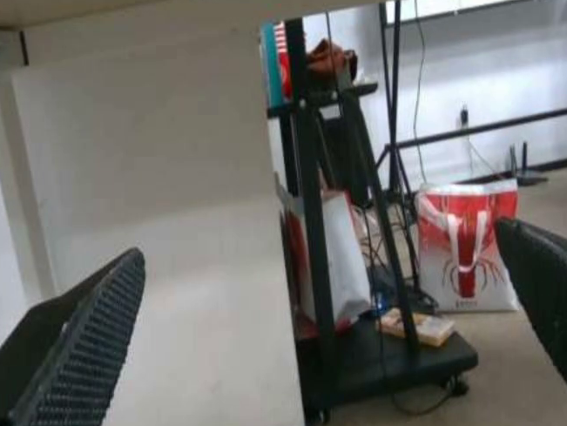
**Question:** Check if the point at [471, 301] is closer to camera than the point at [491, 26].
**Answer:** Yes

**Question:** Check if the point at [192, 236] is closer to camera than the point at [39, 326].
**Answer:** No

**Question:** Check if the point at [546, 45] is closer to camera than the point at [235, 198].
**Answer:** No

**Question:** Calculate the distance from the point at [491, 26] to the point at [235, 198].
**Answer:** That's roughly 2756 mm.

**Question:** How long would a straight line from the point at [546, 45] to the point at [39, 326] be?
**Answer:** They're about 3566 mm apart.

